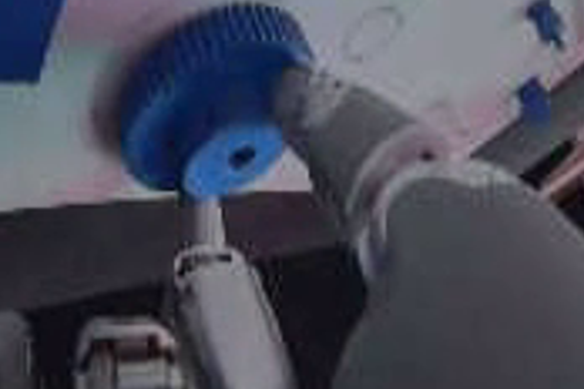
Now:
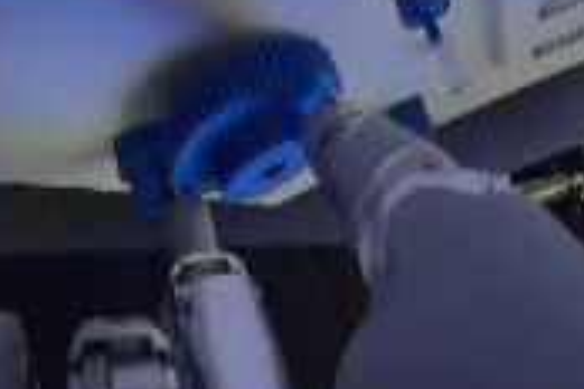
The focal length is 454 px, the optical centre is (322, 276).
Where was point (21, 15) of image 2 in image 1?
[370, 73]
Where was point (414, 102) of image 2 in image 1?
[532, 80]
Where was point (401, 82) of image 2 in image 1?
[529, 68]
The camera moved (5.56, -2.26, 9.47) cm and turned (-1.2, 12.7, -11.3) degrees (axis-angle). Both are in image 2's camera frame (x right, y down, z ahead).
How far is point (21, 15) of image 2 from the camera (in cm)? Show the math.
Same point in image 1: (370, 73)
Lens distortion: too large to triangulate
Depth ≈ 7.6 cm
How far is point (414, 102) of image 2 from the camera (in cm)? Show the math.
Same point in image 1: (532, 80)
Lens distortion: too large to triangulate
Depth ≈ 20.3 cm
